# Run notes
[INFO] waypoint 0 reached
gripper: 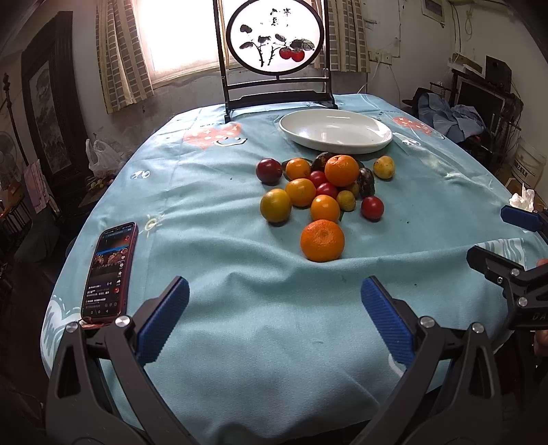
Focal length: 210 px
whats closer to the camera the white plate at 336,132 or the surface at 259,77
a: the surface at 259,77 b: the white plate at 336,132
b: the white plate at 336,132
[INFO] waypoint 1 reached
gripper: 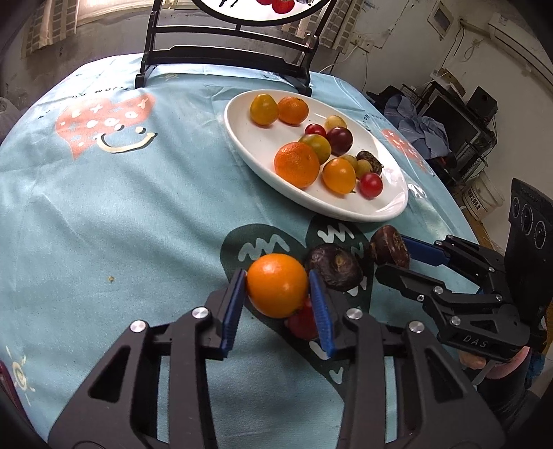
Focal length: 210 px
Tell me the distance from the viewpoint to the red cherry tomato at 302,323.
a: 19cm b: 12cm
b: 12cm
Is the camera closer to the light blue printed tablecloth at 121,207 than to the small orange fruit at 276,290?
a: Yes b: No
b: No
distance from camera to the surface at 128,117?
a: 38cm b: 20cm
b: 20cm
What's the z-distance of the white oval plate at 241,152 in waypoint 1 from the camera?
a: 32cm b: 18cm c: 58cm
b: 18cm
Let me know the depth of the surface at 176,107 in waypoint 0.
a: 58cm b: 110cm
b: 110cm
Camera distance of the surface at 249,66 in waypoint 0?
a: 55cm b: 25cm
a: 55cm
